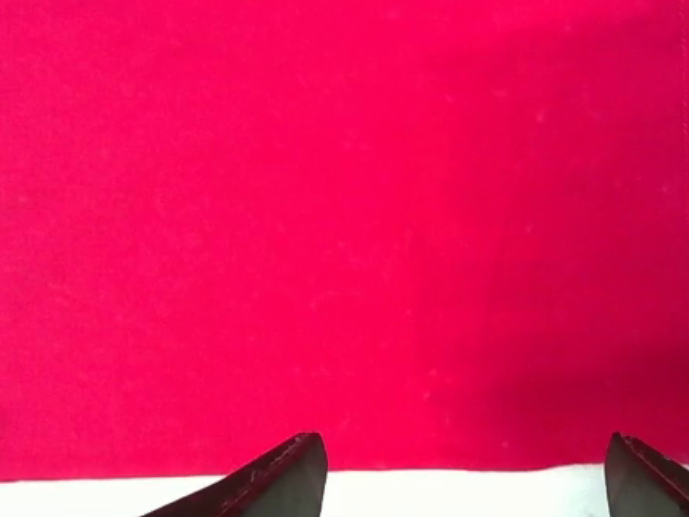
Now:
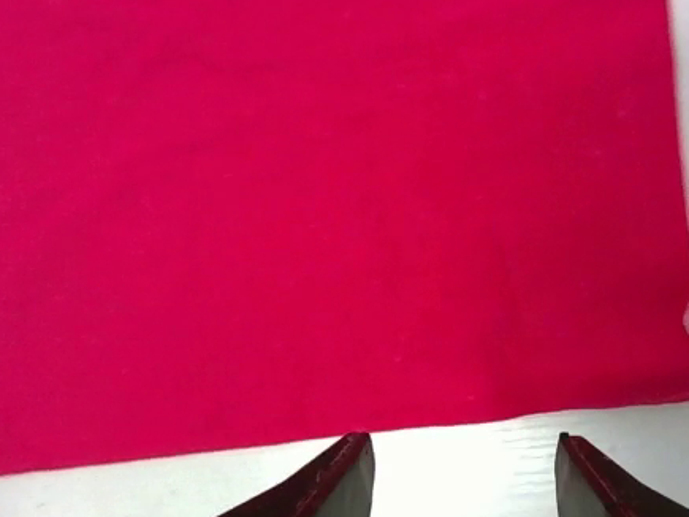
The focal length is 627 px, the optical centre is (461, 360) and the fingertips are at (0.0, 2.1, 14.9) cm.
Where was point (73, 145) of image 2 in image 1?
[78, 136]
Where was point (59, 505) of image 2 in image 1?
[49, 516]
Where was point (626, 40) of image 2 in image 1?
out of view
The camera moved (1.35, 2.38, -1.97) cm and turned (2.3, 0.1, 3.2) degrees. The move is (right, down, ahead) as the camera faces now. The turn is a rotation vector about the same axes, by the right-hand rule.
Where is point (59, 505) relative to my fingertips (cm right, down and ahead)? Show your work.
In image 1: (49, 516)
Lens distortion: small
Corrected for the turn = (49, 516) rotated by (-2.3, -0.1, -3.2) degrees = (53, 566)
Disparity in y = 566 − 505 = 61 px
Pixels from centre = 566 − 360 = 206 px
Depth = (focal length × move down − pixels from centre × move ahead) / disparity = (627 × 2.38 − 206 × (-1.97)) / 61 = (1492.26 − (-405.82)) / 61 = 1898.08 / 61 = 31.1 cm
Right of the camera ≈ -20.3 cm
Down from the camera ≈ 7.3 cm
From the fingertips = (right, down, depth) − fingertips = (-20.3, 7.3, 31.1) − (0.0, 2.1, 14.9) = (-20.3, 5.2, 16.2) cm
Between the fingers? no
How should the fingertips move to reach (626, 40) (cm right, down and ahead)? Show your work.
In image 1: out of view, so can't triangulate
Depth by eye ≈ 21.2 cm
Right of the camera = (x − centre x) × depth / focal length = (626 − 461) × 21.2 / 627 = 5.6 cm
Down from the camera = (y − centre y) × depth / focal length = (40 − 360) × 21.2 / 627 = -10.8 cm
From the fingertips = (right, down, depth) − fingertips = (5.6, -10.8, 21.2) − (0.0, 2.1, 14.9) = (5.6, -12.9, 6.3) cm
Between the fingers? no
